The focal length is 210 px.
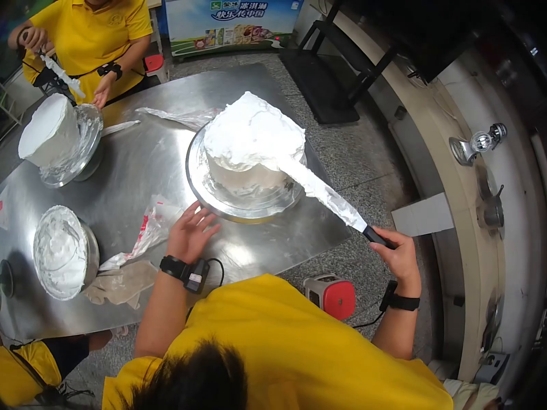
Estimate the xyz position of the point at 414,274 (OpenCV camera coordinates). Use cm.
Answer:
(26.1, 12.5, 30.6)

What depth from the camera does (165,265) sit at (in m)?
0.357

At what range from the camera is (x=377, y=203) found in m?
1.590

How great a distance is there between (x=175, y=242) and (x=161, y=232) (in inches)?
5.99

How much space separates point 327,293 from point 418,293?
84.6 cm

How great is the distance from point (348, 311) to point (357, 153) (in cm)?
123.9

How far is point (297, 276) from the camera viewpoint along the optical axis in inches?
52.69

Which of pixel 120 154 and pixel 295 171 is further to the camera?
pixel 120 154

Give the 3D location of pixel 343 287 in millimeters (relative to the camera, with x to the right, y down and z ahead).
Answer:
(402, 463, 1078)

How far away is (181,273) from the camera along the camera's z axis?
358 millimetres

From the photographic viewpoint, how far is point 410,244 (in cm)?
31.9

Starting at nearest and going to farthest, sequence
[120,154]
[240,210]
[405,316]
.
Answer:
[405,316] < [240,210] < [120,154]

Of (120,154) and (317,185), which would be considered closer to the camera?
(317,185)

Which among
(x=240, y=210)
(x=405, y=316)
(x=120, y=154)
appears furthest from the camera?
(x=120, y=154)

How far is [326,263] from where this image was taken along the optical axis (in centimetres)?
138.3

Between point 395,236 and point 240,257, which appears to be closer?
point 395,236

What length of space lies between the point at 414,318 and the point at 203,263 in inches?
16.74

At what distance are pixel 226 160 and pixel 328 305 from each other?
3.472ft

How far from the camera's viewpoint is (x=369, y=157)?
1.666 metres

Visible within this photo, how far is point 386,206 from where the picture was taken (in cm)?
159.2

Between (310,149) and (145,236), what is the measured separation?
1.867 feet

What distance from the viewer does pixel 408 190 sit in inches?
67.68

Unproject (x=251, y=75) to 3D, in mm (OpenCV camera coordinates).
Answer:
(-78, -514, 712)
